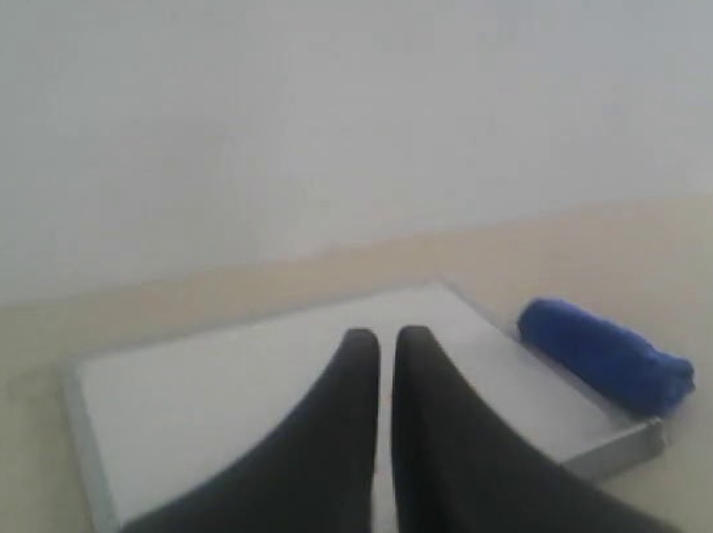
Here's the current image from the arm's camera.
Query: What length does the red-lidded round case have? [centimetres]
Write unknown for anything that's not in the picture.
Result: unknown
Query: Check whether the width of the blue cloth is under 2.7 centimeters. Write 1 for yes and 0 for no. Write unknown for anything that's not in the picture.
Result: 0
Query: Depth estimate for the whiteboard at (x=236, y=392), please. [centimetres]
Write unknown for anything that's not in the picture.
Result: 54.3 centimeters.
